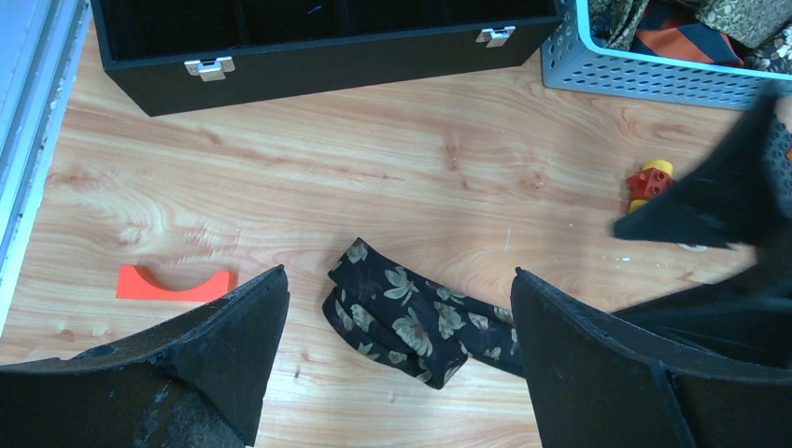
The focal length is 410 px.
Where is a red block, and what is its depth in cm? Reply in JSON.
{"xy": [650, 182], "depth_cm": 39.4}
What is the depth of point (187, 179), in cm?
33.1
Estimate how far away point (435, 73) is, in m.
0.382
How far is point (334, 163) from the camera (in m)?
0.359
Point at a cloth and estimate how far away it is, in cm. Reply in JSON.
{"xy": [411, 322], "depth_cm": 31.1}
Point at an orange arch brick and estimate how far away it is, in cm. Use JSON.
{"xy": [138, 285], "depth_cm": 29.0}
